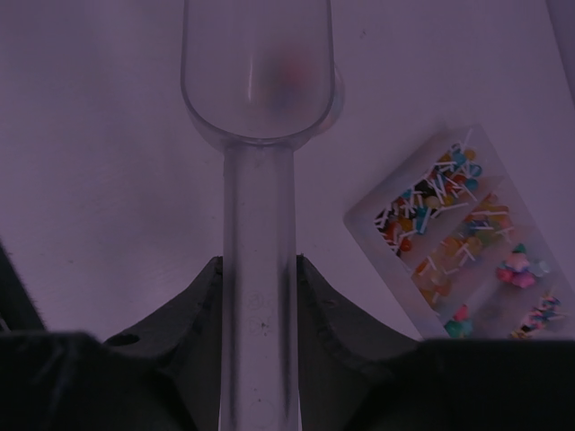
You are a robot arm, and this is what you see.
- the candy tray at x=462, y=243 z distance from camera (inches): 18.2
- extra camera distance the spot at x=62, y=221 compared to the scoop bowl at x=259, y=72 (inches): 7.4
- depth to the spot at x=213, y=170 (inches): 14.6
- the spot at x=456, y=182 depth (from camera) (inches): 17.5
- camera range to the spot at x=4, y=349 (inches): 1.3
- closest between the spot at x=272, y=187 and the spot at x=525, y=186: spot at x=272, y=187
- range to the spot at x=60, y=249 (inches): 12.6
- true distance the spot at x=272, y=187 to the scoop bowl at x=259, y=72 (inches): 1.6
